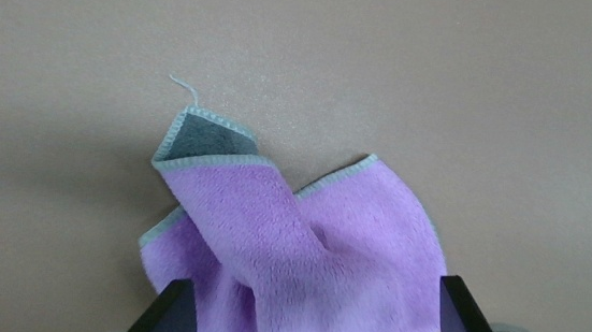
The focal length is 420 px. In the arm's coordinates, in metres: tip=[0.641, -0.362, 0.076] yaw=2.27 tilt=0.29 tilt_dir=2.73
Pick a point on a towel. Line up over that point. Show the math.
Towel: pixel (296, 280)
Where the gripper would land: (297, 247)
Error right in the picture ≈ -0.001 m
Error up in the picture ≈ -0.017 m
Picture right, in the arm's axes = (cos(yaw), sin(yaw)) = (cos(2.27), sin(2.27)) = (-0.644, 0.765)
Picture up, in the arm's axes = (-sin(yaw), cos(yaw)) = (-0.765, -0.644)
Move = error right × picture right + error up × picture up = -0.001 × (-0.644, 0.765) + (-0.017) × (-0.765, -0.644) = (0.014, 0.010) m
Goal = tip + move = (0.641, -0.362) + (0.014, 0.010) = (0.655, -0.352) m
Distance to move = √(0.014² + 0.010²) = 0.017 m
Lined up before the move (within 0.02 m)? 0.017 < 0.02, so yes
